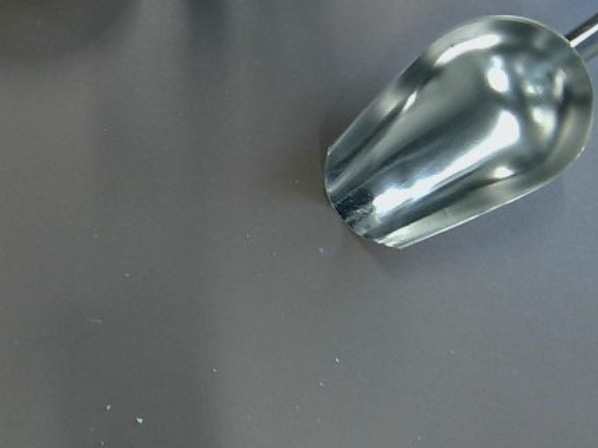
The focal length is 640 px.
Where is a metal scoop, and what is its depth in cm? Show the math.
Position in the image: (486, 117)
Edges: (461, 25), (541, 185)
Size in the image = √((541 - 461)² + (185 - 25)²) = 179 px
Physical size ≈ 9.7 cm
Distance = focal length · physical size / size in the image = 640 · 9.7 / 179 = 34.7 cm
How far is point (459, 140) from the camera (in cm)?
35.5
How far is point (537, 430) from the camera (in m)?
0.36
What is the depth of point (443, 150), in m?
0.36
